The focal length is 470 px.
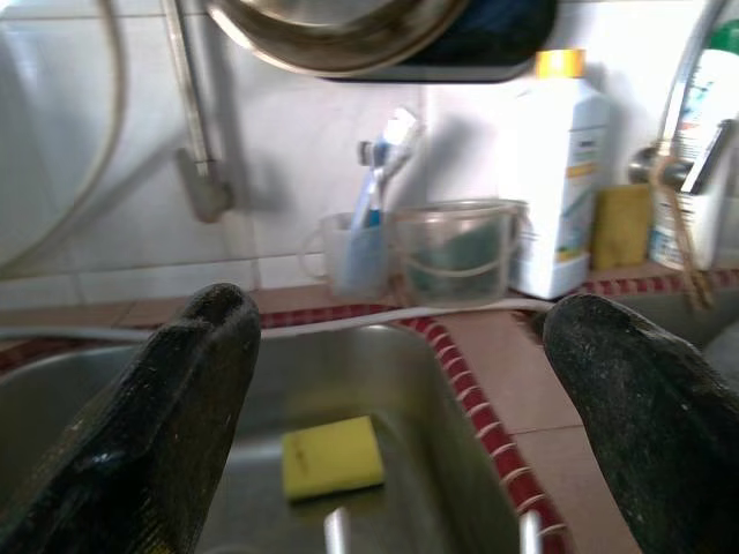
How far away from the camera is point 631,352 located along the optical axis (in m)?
0.074

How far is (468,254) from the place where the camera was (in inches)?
15.87

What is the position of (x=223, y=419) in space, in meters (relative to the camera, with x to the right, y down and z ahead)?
(-0.026, 0.025, 0.080)

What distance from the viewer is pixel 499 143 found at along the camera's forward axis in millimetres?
492

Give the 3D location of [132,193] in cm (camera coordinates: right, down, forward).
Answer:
(-23.8, -8.2, 45.7)

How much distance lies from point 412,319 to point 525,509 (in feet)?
0.712

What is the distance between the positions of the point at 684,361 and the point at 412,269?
1.161 feet

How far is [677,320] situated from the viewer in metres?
0.498

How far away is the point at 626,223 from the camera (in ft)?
1.670

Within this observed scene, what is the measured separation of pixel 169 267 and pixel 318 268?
15.7cm

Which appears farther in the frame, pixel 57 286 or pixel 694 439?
pixel 57 286

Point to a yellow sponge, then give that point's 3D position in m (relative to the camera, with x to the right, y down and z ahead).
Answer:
[333, 456], at (-0.039, 0.173, 0.444)

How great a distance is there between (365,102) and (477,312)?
0.233 meters

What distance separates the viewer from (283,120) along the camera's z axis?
45.4 centimetres

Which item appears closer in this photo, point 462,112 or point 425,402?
point 425,402

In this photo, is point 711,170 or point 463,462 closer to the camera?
point 463,462

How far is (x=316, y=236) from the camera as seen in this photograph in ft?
1.642

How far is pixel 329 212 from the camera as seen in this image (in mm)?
494
